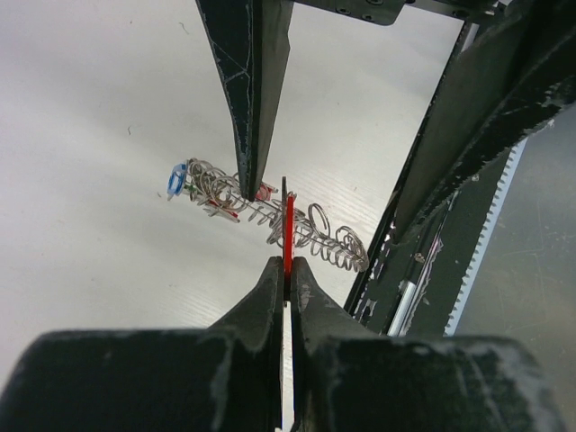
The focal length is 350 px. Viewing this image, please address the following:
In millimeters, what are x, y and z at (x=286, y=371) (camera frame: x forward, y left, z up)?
(83, 2, -37)

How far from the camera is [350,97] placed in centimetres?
42.9

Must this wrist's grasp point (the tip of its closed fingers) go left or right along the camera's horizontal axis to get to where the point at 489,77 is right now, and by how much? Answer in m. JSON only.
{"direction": "right", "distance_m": 0.053}

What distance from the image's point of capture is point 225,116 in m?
0.41

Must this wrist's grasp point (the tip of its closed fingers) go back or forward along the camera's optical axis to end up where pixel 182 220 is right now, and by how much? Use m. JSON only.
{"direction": "forward", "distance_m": 0.243}

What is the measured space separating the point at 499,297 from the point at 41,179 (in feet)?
1.81

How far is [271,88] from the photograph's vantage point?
0.12 meters

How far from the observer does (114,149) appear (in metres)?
0.39

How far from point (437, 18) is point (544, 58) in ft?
1.51

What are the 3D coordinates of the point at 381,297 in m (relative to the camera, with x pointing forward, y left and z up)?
(0.418, -0.104, -0.098)

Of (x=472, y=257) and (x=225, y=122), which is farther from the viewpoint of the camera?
(x=472, y=257)

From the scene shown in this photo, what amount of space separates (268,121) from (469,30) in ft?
1.51

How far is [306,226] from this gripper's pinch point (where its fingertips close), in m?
0.26

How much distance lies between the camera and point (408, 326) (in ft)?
1.37

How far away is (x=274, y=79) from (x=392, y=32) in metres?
0.40

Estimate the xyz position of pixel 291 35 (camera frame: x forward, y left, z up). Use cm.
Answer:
(42.3, 0.3, 21.8)

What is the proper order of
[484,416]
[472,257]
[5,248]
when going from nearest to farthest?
[484,416] → [5,248] → [472,257]

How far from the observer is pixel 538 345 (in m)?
0.44

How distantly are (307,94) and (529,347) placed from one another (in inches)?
16.57

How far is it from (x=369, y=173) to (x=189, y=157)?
0.21 meters

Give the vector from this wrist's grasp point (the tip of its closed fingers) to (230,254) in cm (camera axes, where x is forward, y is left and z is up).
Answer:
(24.9, 6.8, -2.5)

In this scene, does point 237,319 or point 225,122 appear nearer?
point 237,319

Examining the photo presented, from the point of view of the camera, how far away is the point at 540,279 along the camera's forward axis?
1.464 feet

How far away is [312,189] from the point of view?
1.364ft

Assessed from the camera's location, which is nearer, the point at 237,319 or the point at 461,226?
the point at 237,319

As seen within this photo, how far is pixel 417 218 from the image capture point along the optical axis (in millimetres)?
122

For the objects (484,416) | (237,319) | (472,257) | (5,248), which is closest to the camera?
(484,416)
